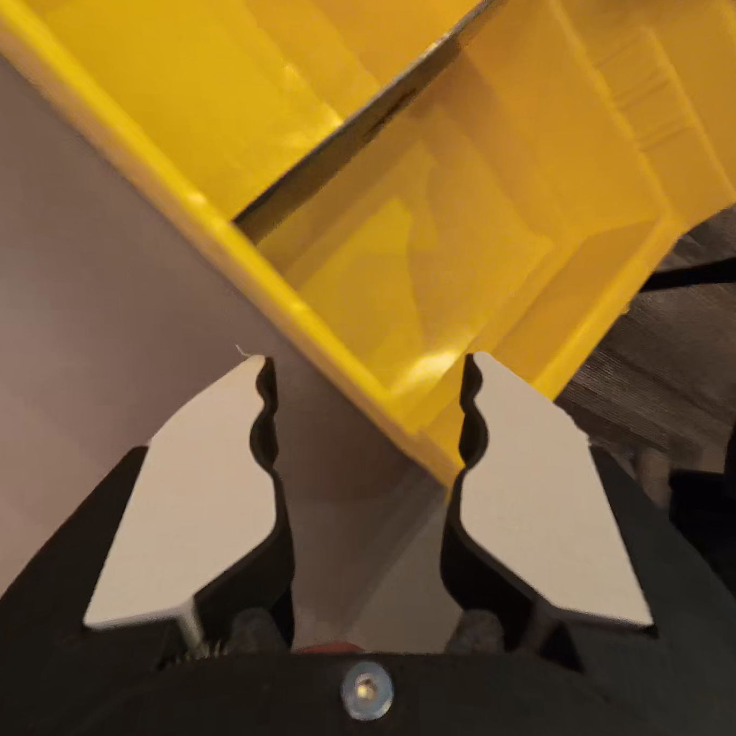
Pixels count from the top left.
delta depth point [553, 173] vs point [712, 65] (cm)? Return JSON.
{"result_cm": 7.0}
delta depth point [653, 185] vs point [475, 452] (cm)? Return JSON.
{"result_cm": 13.3}
delta depth point [272, 93] vs point [182, 183] (cm)? Return JSON.
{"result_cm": 10.2}
